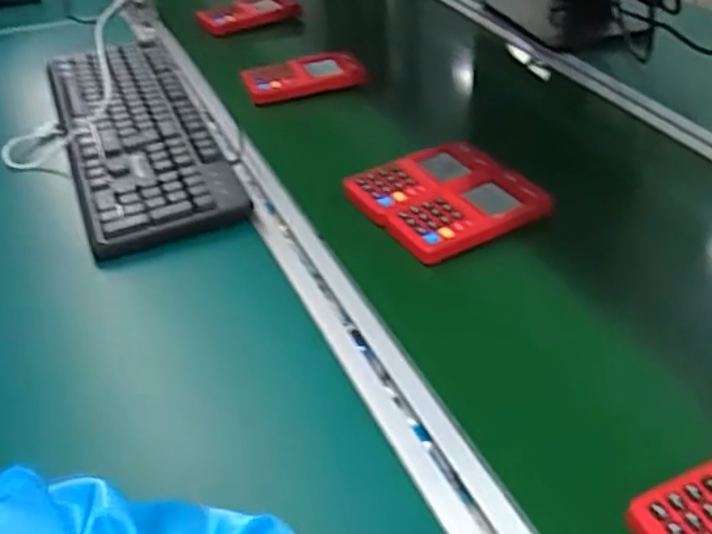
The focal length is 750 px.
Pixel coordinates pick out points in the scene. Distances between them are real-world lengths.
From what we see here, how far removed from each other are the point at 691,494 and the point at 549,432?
3.146ft

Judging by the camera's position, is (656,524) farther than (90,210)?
No

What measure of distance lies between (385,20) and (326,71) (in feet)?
1.64

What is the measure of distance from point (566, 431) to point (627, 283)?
33.5cm

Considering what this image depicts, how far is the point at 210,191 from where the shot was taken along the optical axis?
701 millimetres

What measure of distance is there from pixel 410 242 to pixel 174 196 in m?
0.22

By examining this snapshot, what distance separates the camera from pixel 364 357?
1.819 ft

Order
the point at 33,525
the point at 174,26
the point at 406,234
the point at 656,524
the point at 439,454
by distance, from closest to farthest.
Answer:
the point at 33,525, the point at 656,524, the point at 439,454, the point at 406,234, the point at 174,26

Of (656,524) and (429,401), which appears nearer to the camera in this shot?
(656,524)

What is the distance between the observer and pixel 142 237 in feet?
2.15

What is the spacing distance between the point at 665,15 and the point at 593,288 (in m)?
0.43

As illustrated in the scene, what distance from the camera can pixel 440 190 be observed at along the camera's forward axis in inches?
26.92

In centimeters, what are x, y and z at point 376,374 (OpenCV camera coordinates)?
(1.6, 7.7, 53.5)

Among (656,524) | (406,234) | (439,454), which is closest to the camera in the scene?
(656,524)

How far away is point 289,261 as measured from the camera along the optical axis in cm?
67.5

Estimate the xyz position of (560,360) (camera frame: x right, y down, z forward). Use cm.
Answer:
(35.7, 16.2, 126.9)

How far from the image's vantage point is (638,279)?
1.03 m

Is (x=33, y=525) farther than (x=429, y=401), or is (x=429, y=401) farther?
(x=429, y=401)

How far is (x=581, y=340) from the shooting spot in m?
1.21

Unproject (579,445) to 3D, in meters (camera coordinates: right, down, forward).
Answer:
(0.386, 0.307, 1.257)

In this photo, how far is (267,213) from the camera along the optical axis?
721mm

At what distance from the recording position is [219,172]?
0.75 metres

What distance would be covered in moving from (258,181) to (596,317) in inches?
24.77
